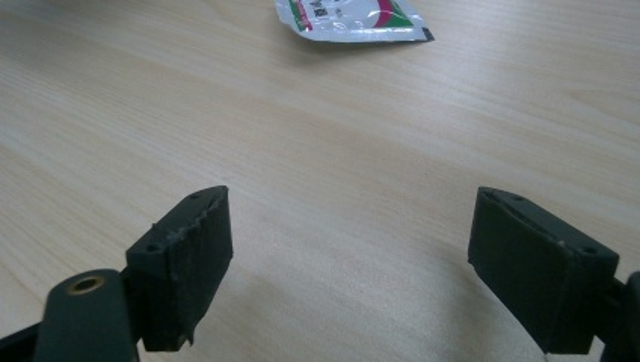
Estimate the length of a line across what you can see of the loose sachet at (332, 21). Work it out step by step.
Real span ≈ 8.2 cm
Endpoints: (281, 21), (423, 21)
Span in pixels = 423 − 281 = 142 px
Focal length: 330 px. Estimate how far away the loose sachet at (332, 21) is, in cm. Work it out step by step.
Depth = focal length × real span ÷ span in pixels = 330 × 8.2 ÷ 142 = 19.1 cm
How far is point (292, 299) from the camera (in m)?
0.11
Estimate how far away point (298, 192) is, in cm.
13.2
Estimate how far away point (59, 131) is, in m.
0.16
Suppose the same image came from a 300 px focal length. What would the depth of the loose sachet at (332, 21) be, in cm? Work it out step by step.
Depth = focal length × real span ÷ span in pixels = 300 × 8.2 ÷ 142 = 17.3 cm
